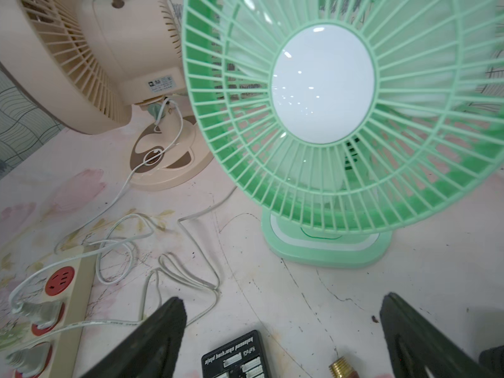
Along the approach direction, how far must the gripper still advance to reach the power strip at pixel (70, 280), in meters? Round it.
Around 0.15 m.
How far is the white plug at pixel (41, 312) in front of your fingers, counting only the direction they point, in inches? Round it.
Around 4 in.
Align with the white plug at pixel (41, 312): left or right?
Left.
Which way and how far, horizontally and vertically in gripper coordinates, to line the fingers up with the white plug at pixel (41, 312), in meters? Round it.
Left by 0.29 m; down by 0.16 m.
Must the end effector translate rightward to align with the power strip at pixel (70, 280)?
Nope.
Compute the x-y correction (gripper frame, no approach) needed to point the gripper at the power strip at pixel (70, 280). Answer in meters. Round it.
Left by 0.30 m; down by 0.16 m.
